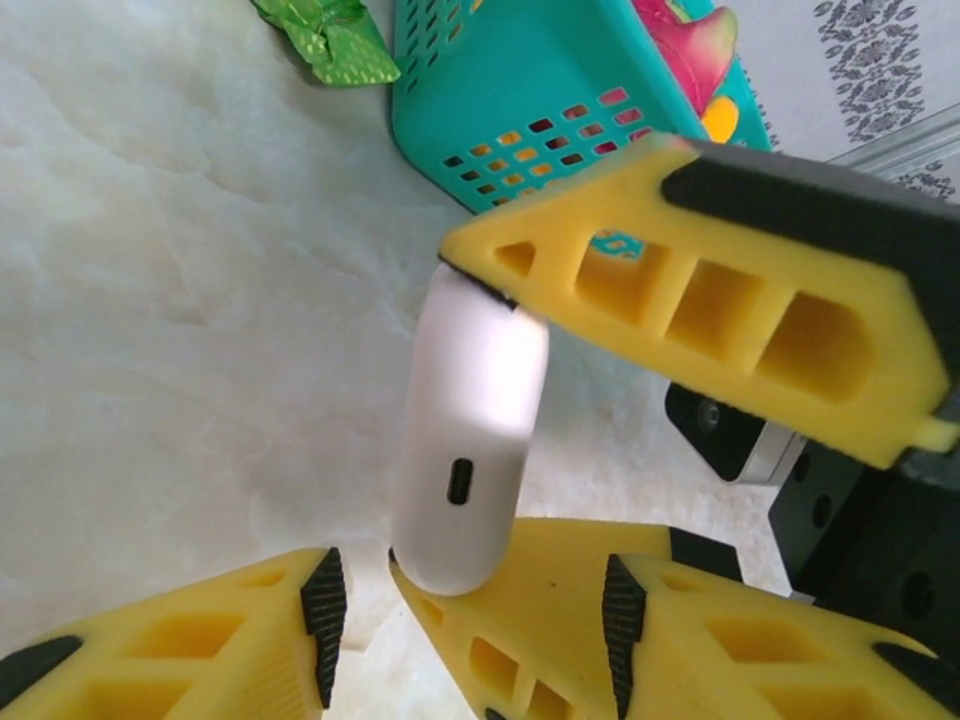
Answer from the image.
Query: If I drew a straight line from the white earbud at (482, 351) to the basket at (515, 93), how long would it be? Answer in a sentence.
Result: Between the white earbud at (482, 351) and the basket at (515, 93), the distance is 0.141 m.
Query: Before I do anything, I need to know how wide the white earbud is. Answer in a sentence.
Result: Measured across, the white earbud comes to 0.019 m.
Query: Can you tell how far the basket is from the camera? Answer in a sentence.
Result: The basket is at a depth of 0.194 m.
